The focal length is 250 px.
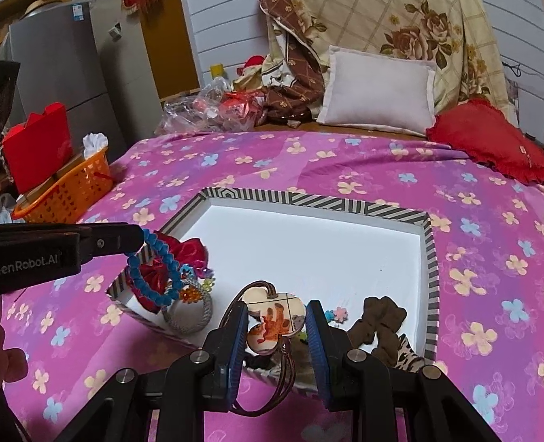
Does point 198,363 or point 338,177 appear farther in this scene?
point 338,177

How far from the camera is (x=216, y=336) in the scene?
89mm

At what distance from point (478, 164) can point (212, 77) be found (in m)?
1.164

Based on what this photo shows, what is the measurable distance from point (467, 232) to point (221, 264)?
0.340m

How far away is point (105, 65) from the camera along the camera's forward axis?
4.065 feet

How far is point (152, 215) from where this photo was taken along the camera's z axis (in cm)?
41.6

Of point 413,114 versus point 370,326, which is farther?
point 413,114

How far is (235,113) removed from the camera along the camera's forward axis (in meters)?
0.858

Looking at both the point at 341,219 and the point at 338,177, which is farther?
the point at 338,177

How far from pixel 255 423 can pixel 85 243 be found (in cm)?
17.5

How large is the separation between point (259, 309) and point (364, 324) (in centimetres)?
11.2

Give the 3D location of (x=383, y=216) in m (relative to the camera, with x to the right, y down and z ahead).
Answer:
(0.139, -0.008, 0.290)

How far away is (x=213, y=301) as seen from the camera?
25.1 cm

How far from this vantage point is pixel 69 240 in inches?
3.22

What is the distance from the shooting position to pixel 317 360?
82 mm

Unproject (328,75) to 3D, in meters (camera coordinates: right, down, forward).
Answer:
(0.215, -0.572, 0.839)

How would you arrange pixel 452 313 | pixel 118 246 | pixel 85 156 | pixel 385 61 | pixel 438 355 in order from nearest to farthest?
pixel 118 246
pixel 438 355
pixel 452 313
pixel 85 156
pixel 385 61

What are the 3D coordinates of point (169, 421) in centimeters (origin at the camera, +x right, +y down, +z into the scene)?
(-2.7, 5.1, 4.5)

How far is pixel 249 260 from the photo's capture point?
29.3 cm

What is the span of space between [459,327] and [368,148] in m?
0.416

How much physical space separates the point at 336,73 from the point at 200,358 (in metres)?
0.994

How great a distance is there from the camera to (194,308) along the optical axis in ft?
0.802

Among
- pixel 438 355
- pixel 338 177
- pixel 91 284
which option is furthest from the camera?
pixel 338 177
